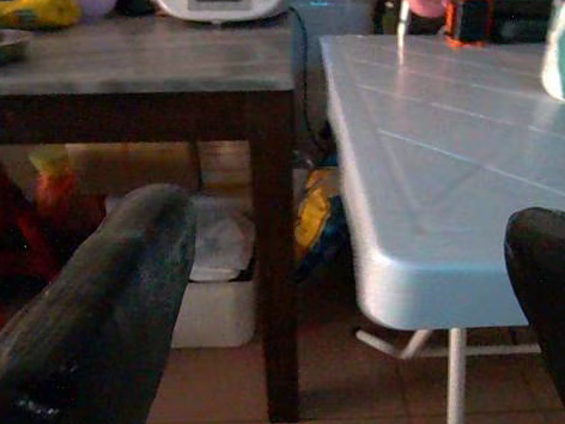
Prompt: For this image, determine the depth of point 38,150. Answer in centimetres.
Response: 122.1 centimetres, roughly.

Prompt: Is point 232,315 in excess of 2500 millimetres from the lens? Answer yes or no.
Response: No.

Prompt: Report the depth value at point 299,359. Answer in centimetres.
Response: It's roughly 112.4 centimetres from the lens.

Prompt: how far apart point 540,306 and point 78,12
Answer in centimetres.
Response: I get 110.1 centimetres.

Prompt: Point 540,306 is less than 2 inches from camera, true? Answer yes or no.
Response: No.

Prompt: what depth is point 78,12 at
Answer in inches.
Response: Point 78,12 sits about 39.1 inches away.

